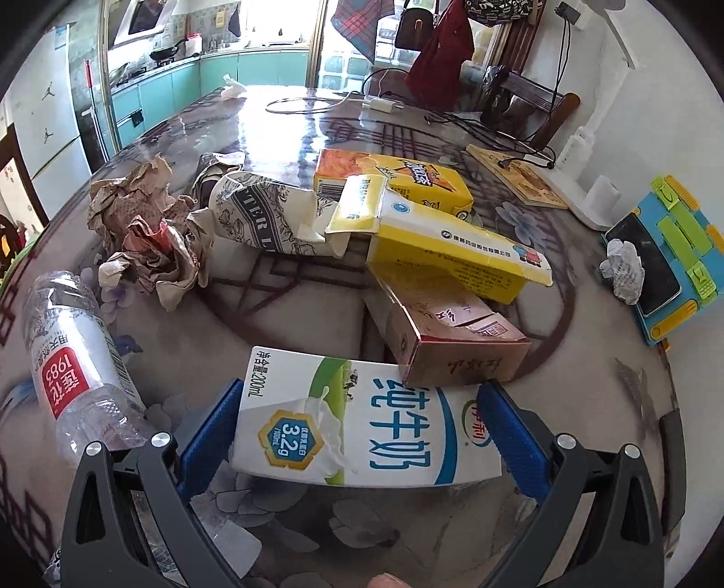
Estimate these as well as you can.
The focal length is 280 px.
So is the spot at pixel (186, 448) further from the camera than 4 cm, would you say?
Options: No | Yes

Yes

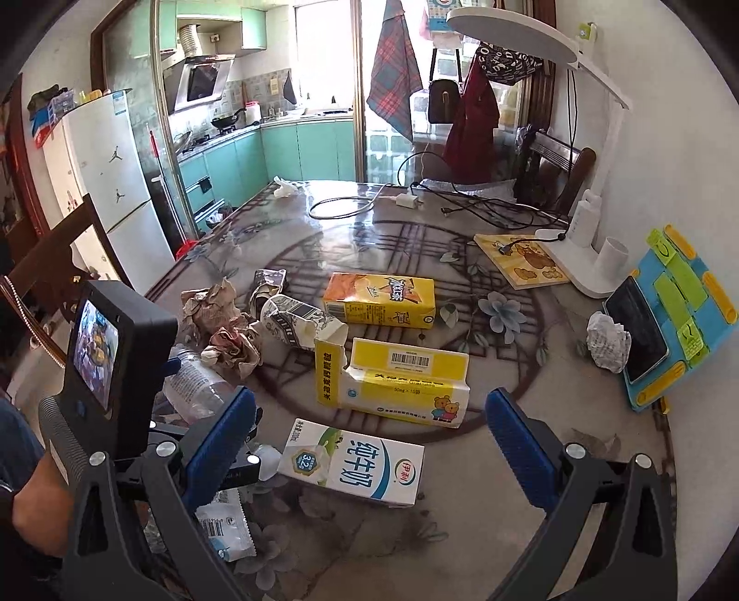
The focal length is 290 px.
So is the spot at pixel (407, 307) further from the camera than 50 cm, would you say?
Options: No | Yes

No

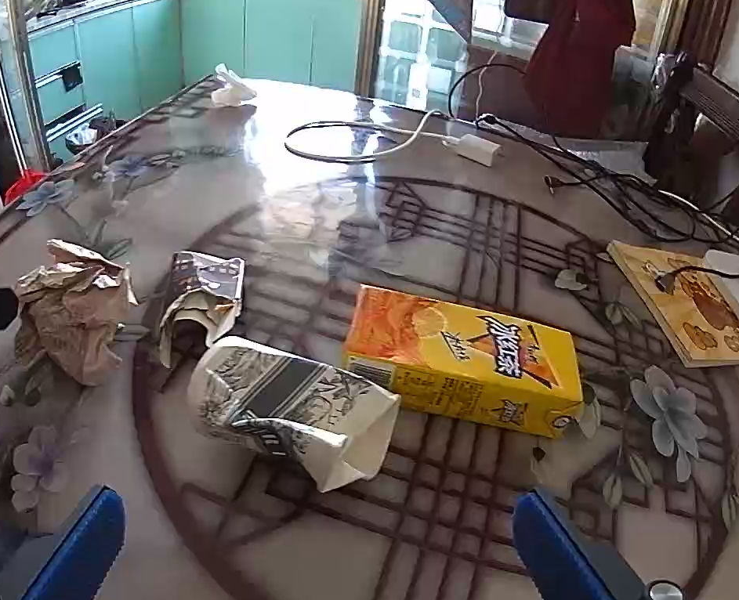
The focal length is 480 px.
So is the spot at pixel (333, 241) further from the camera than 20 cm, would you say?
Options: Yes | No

Yes

